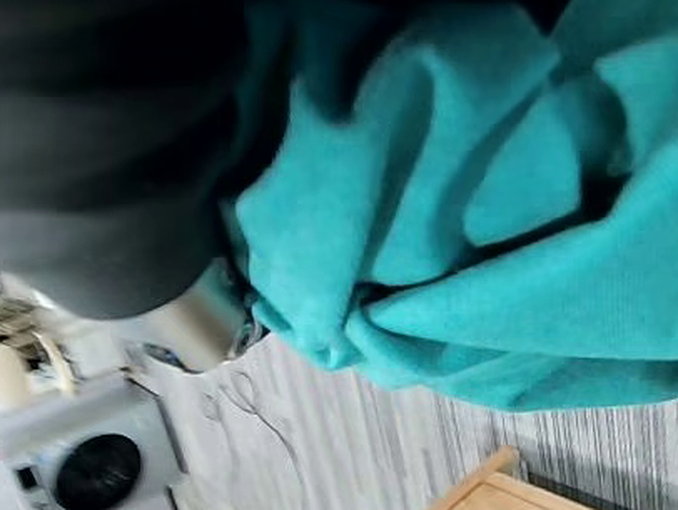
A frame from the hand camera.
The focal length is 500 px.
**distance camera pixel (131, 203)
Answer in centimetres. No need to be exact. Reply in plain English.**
From the lens, pixel (131, 203) is about 8 centimetres away.

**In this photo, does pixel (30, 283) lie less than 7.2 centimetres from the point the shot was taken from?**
nope

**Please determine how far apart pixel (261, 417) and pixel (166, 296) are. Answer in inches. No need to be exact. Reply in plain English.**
The distance from pixel (261, 417) to pixel (166, 296) is 68 inches.

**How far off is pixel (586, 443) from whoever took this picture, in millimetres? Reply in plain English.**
The estimated depth of pixel (586, 443) from the camera is 859 millimetres.

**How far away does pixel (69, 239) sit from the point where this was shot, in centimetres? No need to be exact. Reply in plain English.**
The estimated depth of pixel (69, 239) from the camera is 8 centimetres.

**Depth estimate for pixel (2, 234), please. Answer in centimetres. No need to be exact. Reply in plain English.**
The z-distance from the camera to pixel (2, 234) is 8 centimetres.

